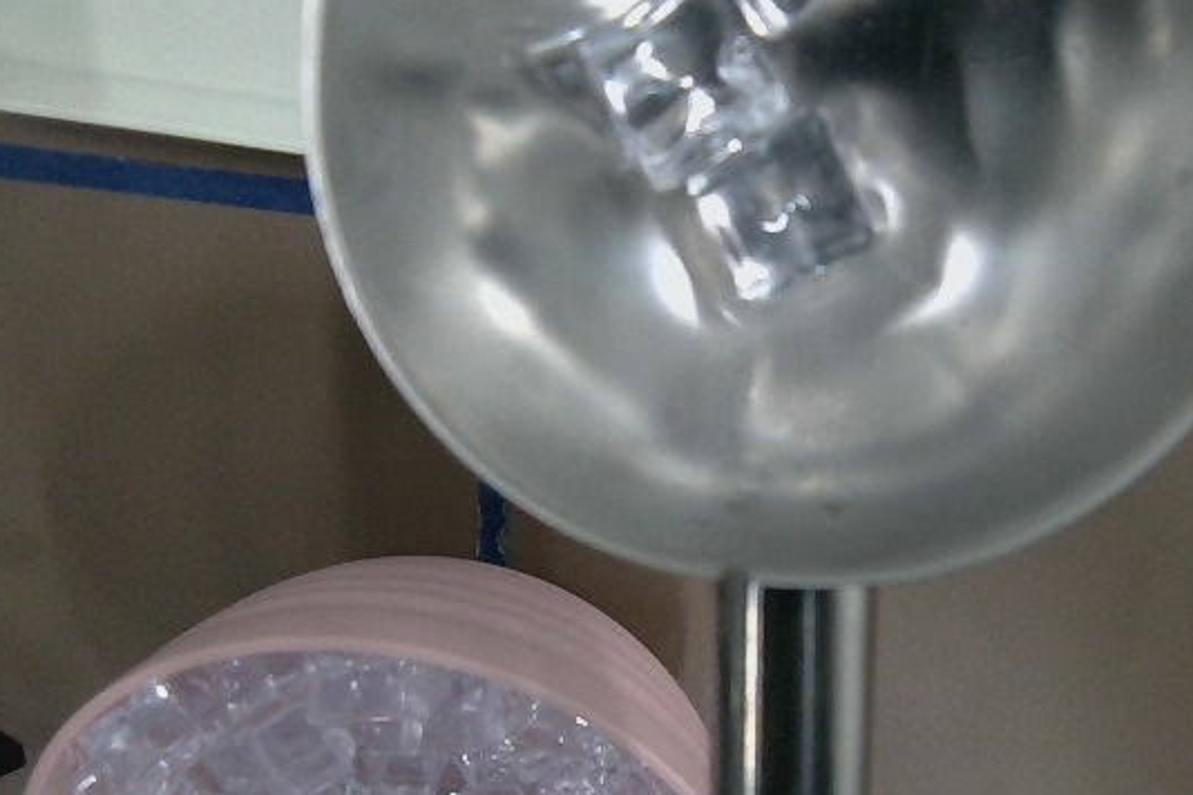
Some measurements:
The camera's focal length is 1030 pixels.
| breadth of the ice located at (780, 206) | 20 mm |
| the ice located at (780, 206) range from camera | 141 mm |
| estimated depth of the scoop | 141 mm |
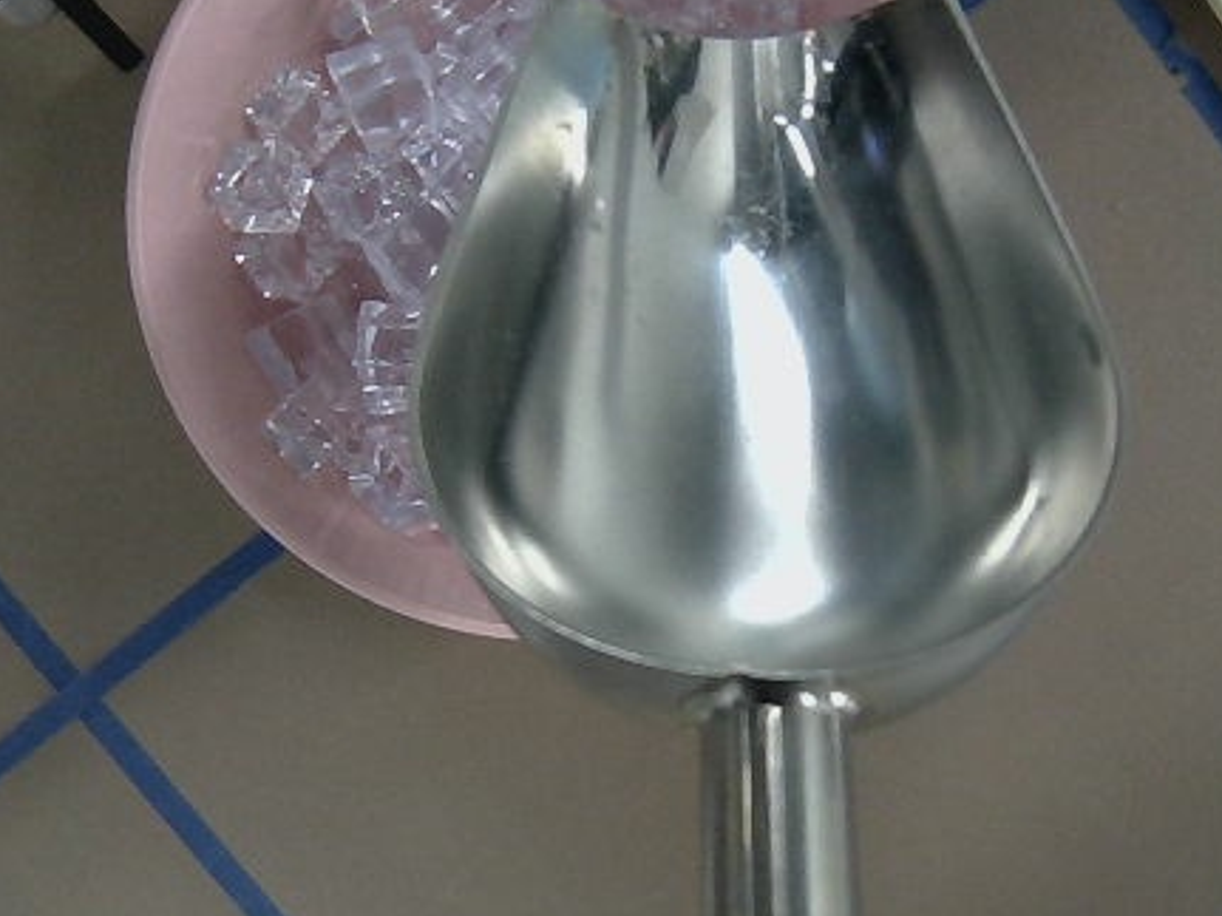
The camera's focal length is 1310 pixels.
| the ice located at (262, 174) range from camera | 329 mm |
| estimated depth of the scoop | 148 mm |
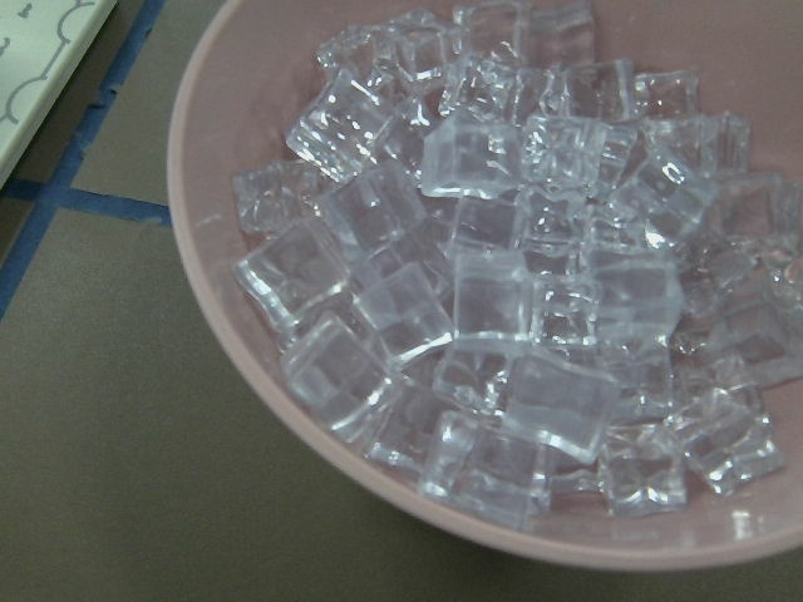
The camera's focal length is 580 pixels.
| the ice located at (643, 469) range from camera | 150 mm |
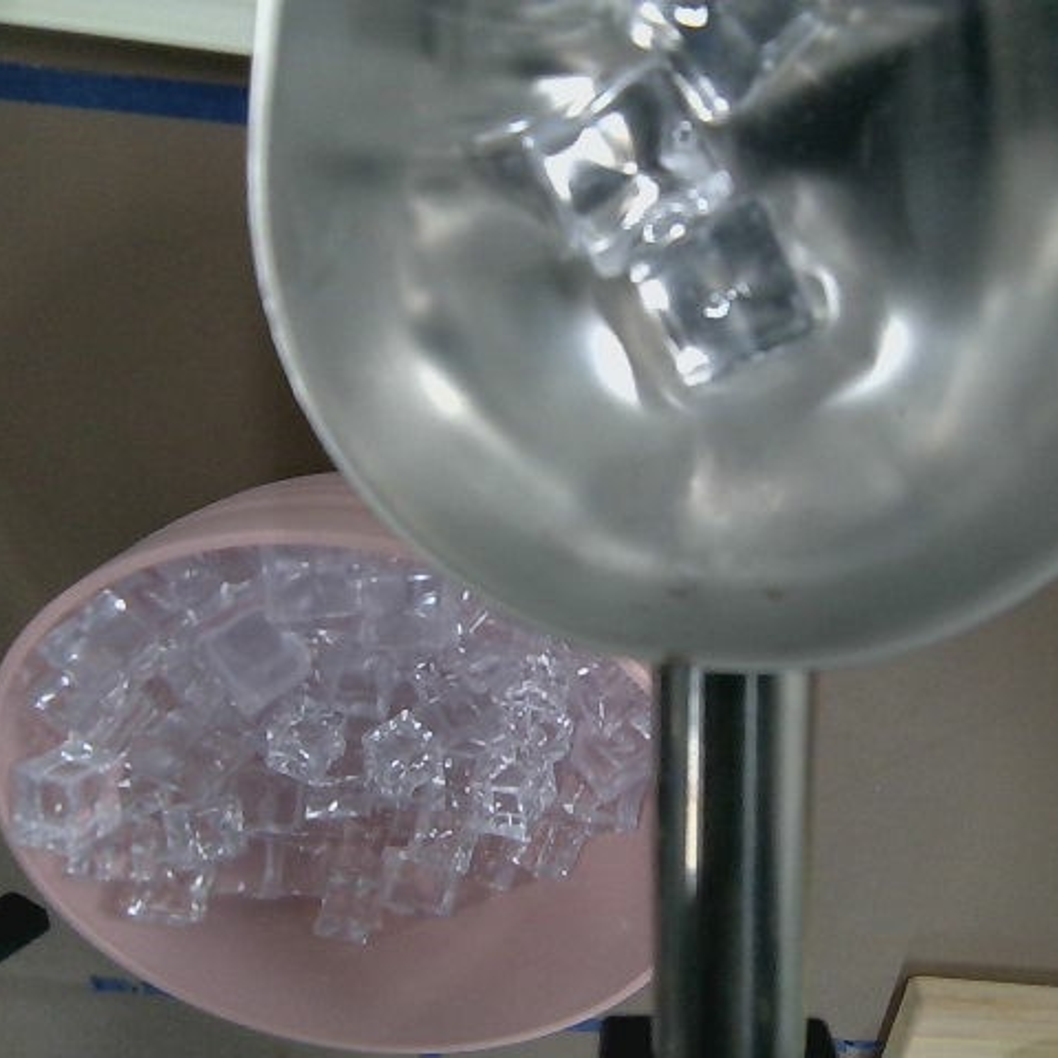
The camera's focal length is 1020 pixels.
| the ice located at (721, 292) range from camera | 137 mm |
